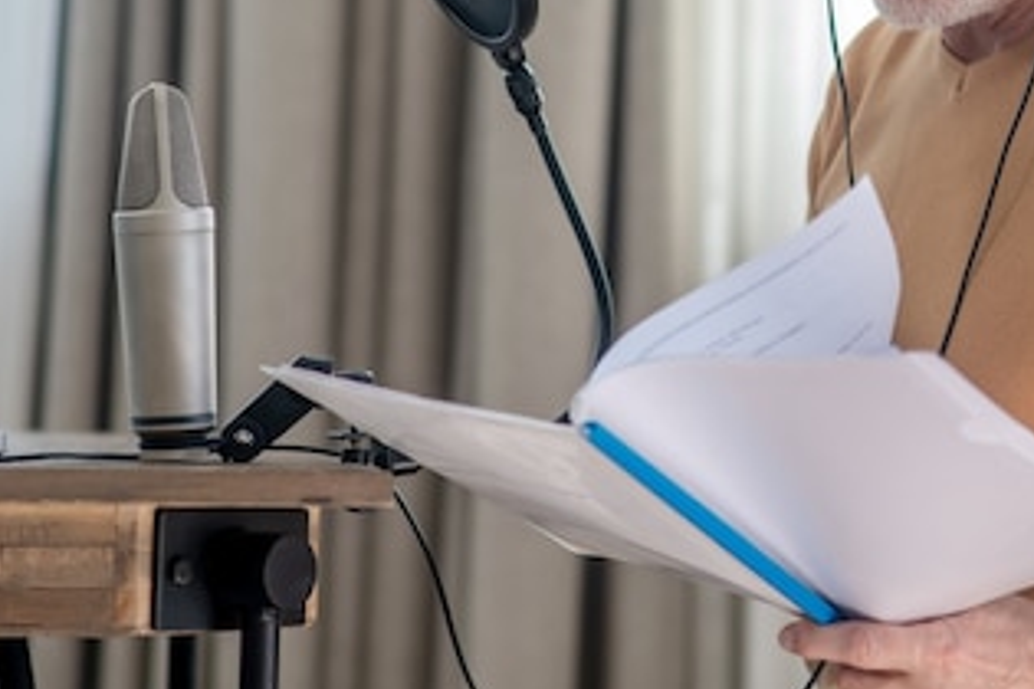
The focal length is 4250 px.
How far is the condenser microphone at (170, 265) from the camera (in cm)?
245.8
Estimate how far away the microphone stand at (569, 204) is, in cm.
241.4
